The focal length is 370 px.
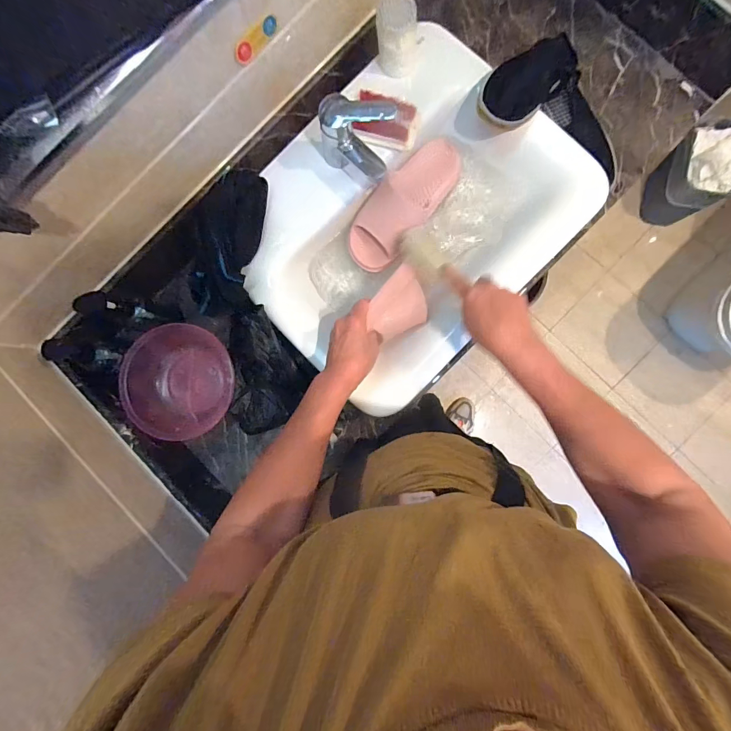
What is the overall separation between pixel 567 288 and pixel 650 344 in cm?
30.7

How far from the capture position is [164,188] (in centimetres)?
53.3

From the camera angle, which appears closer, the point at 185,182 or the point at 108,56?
the point at 108,56

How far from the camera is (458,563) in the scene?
0.707 feet

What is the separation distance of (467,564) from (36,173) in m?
0.530

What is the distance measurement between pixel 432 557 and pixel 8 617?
0.367 meters

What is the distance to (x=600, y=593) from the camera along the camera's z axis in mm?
197

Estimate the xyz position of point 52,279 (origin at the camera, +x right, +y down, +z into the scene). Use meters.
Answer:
(-0.428, -0.120, 0.528)

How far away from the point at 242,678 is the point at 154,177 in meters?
0.569

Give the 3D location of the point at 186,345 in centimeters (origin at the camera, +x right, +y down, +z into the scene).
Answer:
(-30.9, -3.6, 65.8)

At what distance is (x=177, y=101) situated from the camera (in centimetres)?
45.4

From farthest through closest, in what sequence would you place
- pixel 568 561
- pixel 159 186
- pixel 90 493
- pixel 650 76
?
pixel 650 76, pixel 159 186, pixel 90 493, pixel 568 561

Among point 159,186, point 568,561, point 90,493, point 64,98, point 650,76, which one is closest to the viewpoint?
point 568,561

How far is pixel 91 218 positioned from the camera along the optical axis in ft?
1.632

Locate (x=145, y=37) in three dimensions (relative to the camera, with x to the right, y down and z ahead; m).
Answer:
(-0.209, -0.314, 0.359)

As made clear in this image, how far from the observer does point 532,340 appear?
1.291ft

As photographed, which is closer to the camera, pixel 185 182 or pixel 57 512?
pixel 57 512

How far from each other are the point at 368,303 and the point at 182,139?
1.074 ft

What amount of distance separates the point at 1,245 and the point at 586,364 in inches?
52.87

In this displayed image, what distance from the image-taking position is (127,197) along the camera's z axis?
1.664ft

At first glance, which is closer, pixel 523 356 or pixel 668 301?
pixel 523 356

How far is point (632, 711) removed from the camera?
148mm

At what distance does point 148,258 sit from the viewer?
1.951 ft
